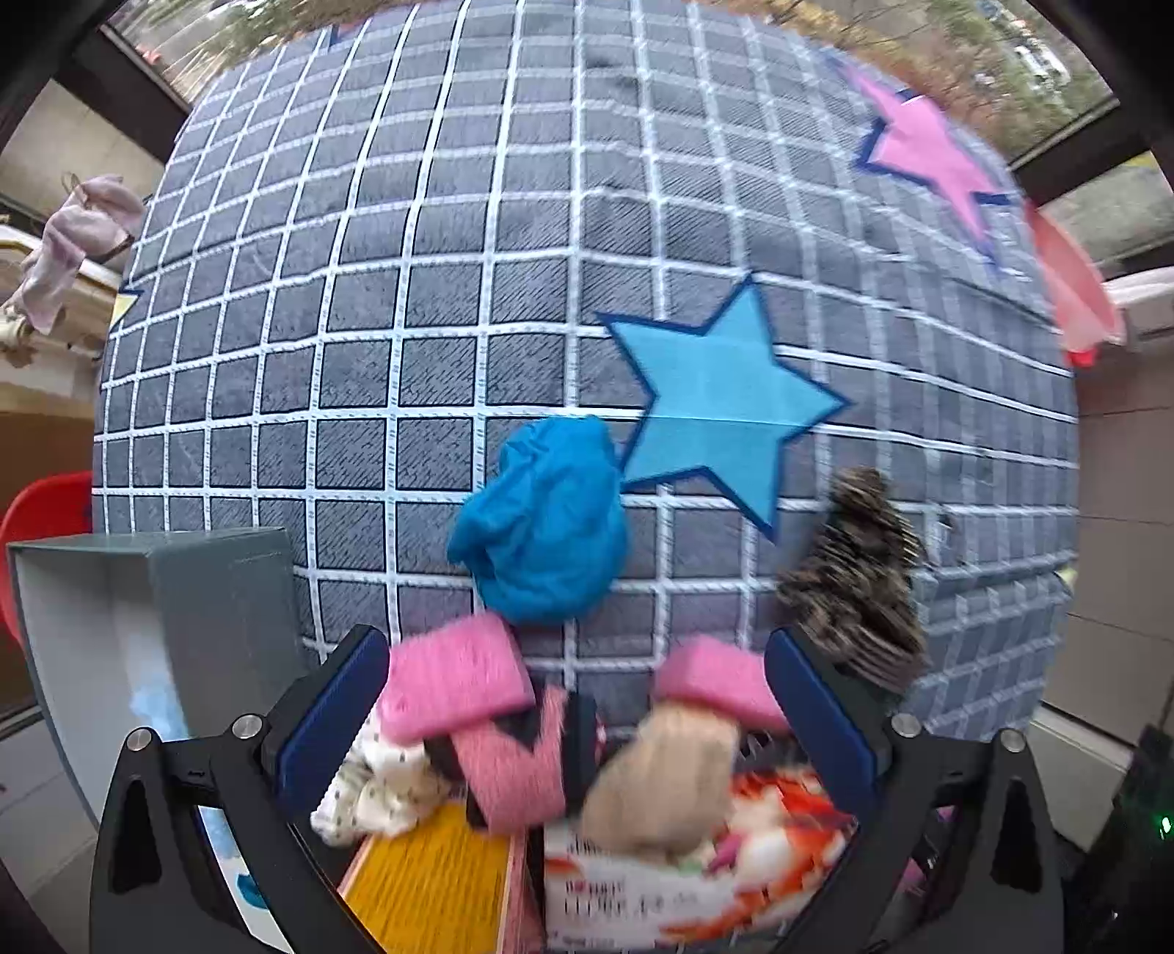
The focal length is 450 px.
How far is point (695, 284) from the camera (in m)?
0.195
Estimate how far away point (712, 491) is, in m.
0.199
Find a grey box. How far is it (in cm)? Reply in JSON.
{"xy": [218, 654], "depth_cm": 11.2}
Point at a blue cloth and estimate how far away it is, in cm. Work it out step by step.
Position in the image: (540, 541)
Opposite edges: (494, 610), (609, 437)
Apparent span = sqrt((609 - 494)^2 + (610 - 437)^2) = 208 px
True span: about 8.2 cm
Distance from the camera = focal length * true span / apparent span = 450 * 8.2 / 208 = 17.7 cm
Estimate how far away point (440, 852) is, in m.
0.140
